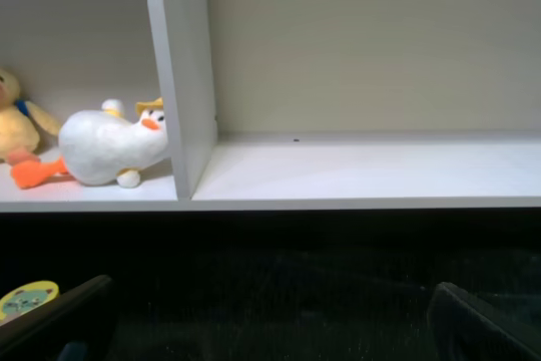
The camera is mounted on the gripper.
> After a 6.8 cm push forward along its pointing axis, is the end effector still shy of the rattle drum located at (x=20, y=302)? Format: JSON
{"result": true}
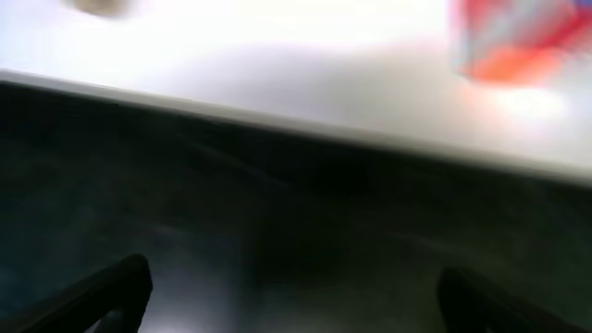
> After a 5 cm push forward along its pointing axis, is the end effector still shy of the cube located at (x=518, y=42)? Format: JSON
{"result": true}
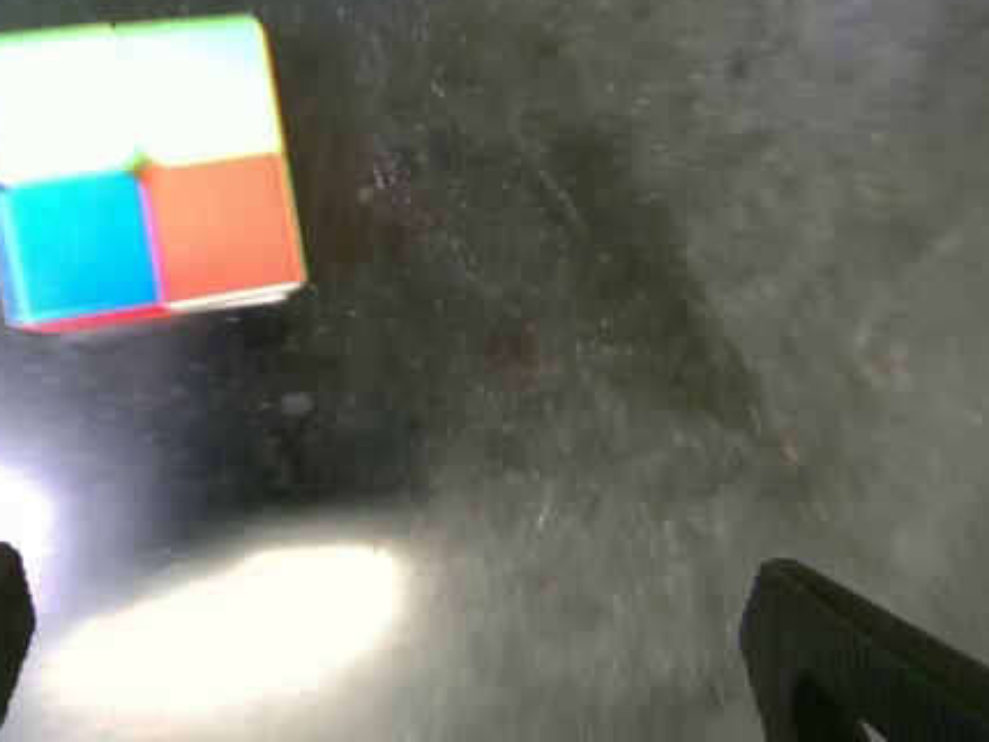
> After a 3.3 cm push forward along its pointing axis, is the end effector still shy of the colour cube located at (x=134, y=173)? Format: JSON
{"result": true}
